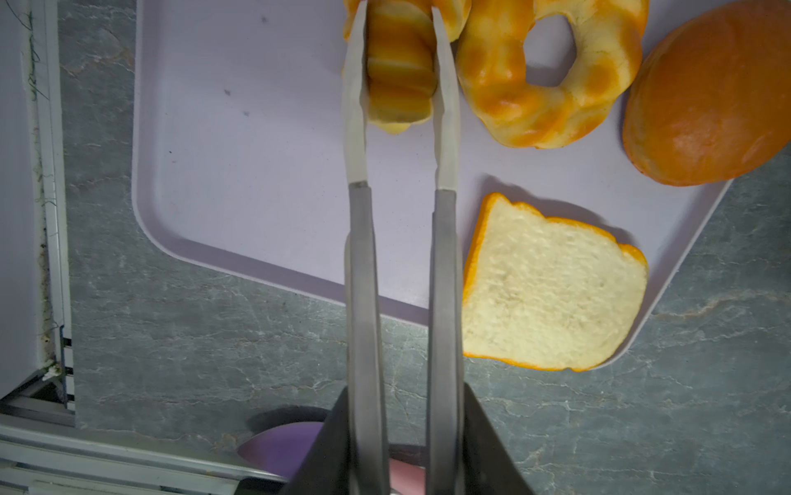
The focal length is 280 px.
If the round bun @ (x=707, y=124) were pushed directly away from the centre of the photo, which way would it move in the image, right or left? right
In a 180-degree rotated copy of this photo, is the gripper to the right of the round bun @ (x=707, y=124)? yes
